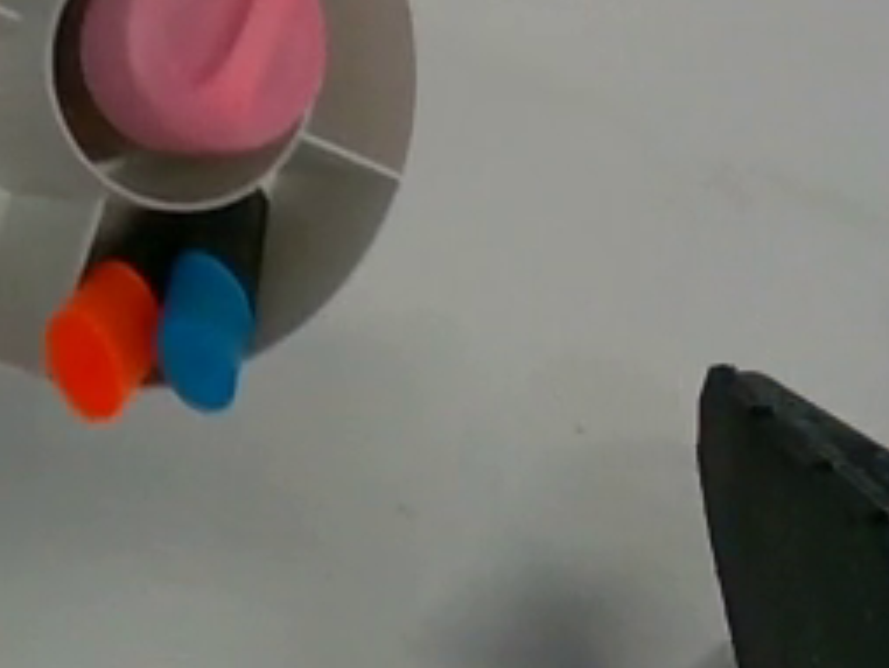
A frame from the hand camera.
Check whether the width of the orange cap is under 0.8 inches. (yes/no)
Answer:
no
How far is the orange cap at <106, 327> away from the blue-capped marker at <208, 327>?
Answer:
Estimated: 0.9 inches.
From where this photo was taken, how far away is the orange cap?
Answer:
Estimated at 11.6 inches.
I want to know how far the blue-capped marker is from the camera.
Answer:
The camera is 12.1 inches from the blue-capped marker.
